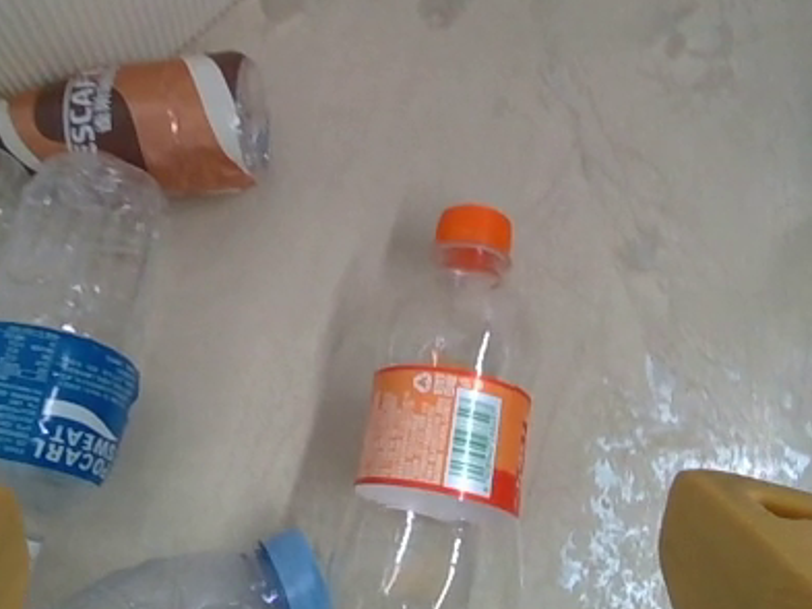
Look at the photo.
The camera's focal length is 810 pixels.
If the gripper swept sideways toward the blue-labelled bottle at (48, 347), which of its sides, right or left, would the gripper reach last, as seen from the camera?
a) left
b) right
a

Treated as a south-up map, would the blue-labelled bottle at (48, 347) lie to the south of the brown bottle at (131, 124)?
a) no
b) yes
a

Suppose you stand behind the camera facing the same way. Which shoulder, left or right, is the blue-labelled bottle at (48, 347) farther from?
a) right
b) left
a

